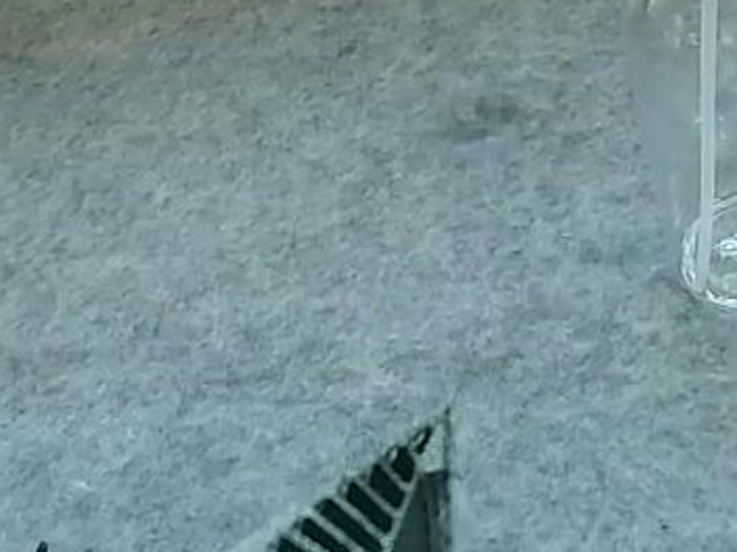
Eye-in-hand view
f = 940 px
### Which sits further from the lens, the surface at (38, 525) or the surface at (641, 343)?
the surface at (38, 525)

### So how far away from us is the surface at (731, 176) in this picture in millimeters?
196 millimeters

### What distance is there between the surface at (731, 176) and the surface at (105, 49) in millimeters?
291 millimeters

### Depth of the surface at (539, 308) from the viewer in millimeters?
253 millimeters

### What distance separates the surface at (55, 222) from the camera in millimeters?
352 millimeters

### I need to know which of the surface at (105, 49) and the surface at (336, 118) is farther from the camera.
the surface at (105, 49)

### Calculate the distance from the surface at (641, 343) to the surface at (336, 118). [millimeters]
144 millimeters

